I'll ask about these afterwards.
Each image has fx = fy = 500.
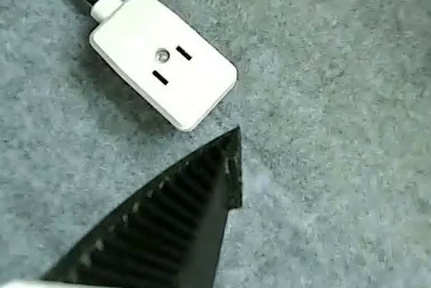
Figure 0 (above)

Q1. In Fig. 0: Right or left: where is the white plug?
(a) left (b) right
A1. (a)

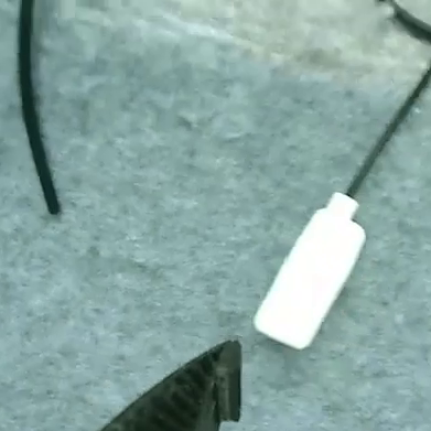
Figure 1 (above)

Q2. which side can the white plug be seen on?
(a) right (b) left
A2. (a)

